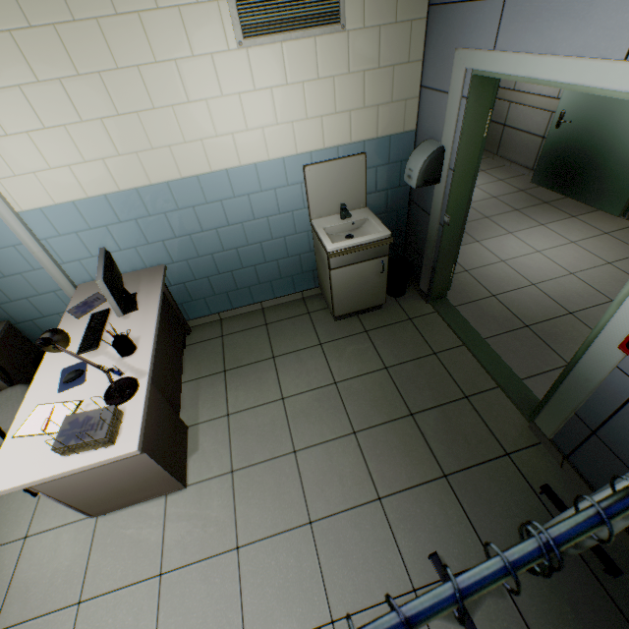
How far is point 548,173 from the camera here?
4910 mm

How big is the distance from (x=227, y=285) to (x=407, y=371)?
207 cm

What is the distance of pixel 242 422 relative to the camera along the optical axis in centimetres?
273

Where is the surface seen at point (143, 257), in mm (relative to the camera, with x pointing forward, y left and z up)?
(2996, 1624, 548)

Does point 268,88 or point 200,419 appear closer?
point 268,88

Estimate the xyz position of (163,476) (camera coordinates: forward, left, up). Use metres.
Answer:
(2.14, 1.03, -1.10)

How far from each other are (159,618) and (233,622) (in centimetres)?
45

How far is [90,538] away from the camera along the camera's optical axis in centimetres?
222

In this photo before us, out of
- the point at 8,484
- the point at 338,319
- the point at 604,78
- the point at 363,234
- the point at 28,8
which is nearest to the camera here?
the point at 604,78

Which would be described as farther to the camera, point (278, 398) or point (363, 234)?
point (363, 234)

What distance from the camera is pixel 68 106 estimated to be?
2.17m

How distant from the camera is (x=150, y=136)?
2396 mm

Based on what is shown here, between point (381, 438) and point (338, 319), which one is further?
point (338, 319)

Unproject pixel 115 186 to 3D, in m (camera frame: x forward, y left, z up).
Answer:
(2.55, 1.62, 1.04)

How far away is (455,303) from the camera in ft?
11.4

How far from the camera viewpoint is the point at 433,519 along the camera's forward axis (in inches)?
81.5

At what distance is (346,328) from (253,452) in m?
1.53

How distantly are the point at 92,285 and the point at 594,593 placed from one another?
423 centimetres

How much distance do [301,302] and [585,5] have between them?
9.84ft

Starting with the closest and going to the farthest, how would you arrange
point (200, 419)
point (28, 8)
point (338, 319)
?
point (28, 8) < point (200, 419) < point (338, 319)

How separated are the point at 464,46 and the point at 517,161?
4562mm

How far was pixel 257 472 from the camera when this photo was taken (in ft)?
7.91

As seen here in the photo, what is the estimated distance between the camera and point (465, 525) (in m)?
2.03
